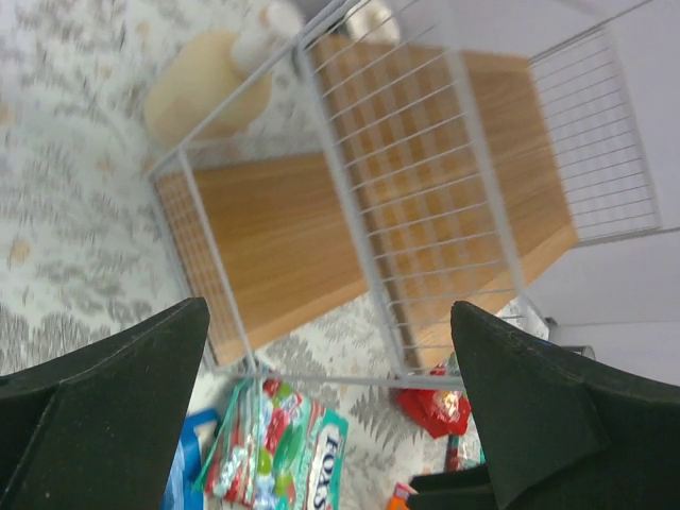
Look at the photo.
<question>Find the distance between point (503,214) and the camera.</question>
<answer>I'd estimate 6.7 inches.</answer>
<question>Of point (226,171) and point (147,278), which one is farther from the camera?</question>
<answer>Probably point (226,171).</answer>
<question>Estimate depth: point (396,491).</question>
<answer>Point (396,491) sits about 21.7 inches away.</answer>
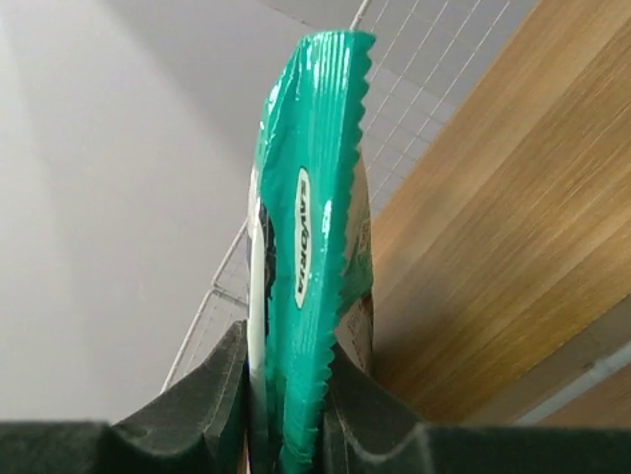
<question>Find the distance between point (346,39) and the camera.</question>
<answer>I'd estimate 2.9 inches.</answer>
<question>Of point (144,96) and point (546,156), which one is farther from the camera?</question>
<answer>Probably point (144,96).</answer>
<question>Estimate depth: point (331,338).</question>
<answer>Point (331,338) sits about 3.4 inches away.</answer>
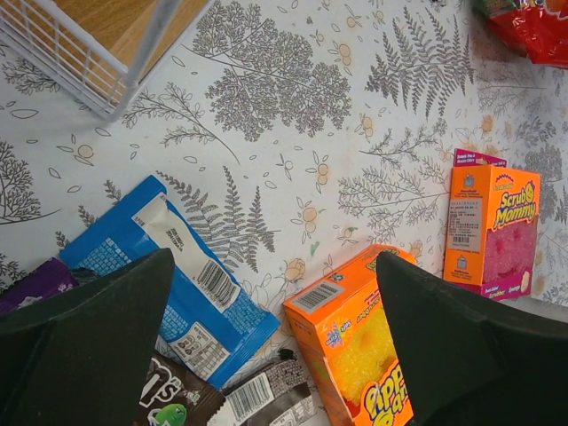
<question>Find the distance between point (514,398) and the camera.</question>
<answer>I'd estimate 2.5 inches.</answer>
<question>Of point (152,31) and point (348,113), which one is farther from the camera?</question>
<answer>Probably point (348,113).</answer>
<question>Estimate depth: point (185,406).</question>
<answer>Point (185,406) sits about 8.4 inches away.</answer>
